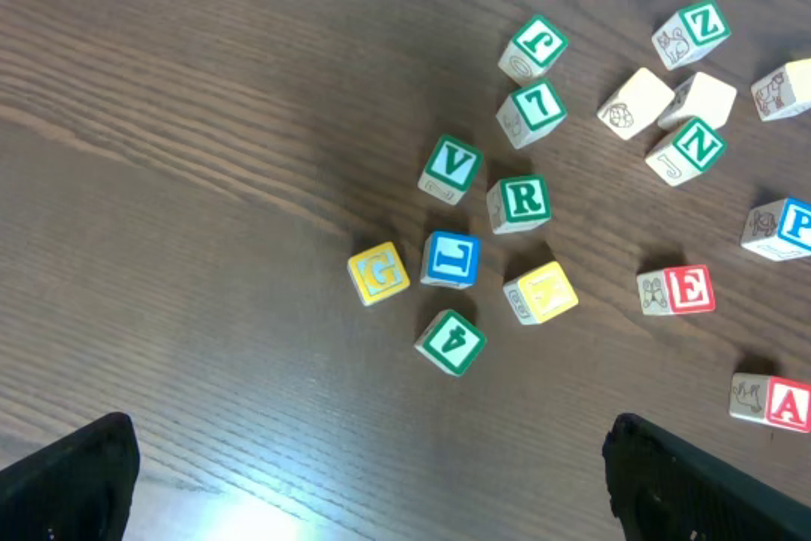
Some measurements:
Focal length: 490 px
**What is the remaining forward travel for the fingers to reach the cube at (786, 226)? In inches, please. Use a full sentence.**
The fingertips would draw even with the cube at (786, 226) after a forward move of 9.0 in.

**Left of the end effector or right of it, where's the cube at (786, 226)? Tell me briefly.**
The cube at (786, 226) lies to the gripper's right.

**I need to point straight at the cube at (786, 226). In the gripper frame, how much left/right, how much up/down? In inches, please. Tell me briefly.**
The gripper should go 10.9 in right and 1.6 in down.

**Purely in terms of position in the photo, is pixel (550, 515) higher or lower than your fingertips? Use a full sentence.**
In the photo, pixel (550, 515) appears lower than the fingertips.

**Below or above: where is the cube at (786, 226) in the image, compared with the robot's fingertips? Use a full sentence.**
The cube at (786, 226) appears above the robot's fingertips in the image.

